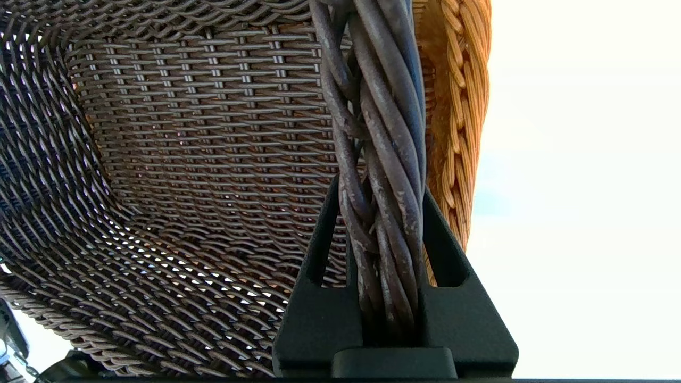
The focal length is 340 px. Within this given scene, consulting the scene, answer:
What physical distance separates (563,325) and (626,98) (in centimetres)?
21.6

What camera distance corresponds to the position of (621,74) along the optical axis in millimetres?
238

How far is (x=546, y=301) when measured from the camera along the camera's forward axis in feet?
1.08

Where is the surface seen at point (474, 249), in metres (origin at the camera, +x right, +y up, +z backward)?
(0.133, -0.058, -0.343)

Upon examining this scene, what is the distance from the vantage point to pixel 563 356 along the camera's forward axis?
0.34 meters

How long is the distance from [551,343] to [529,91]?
0.25 m

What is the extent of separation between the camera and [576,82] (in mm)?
252

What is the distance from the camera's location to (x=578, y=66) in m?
0.25

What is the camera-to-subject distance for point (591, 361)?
1.083ft

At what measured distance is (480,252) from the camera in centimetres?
34.2

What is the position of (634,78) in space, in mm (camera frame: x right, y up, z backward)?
(202, 78, -236)

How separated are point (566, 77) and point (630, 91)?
41 mm

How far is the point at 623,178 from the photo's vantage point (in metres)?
0.26

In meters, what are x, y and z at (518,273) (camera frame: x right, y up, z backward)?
(0.172, -0.080, -0.333)

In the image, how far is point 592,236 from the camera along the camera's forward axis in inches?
11.34
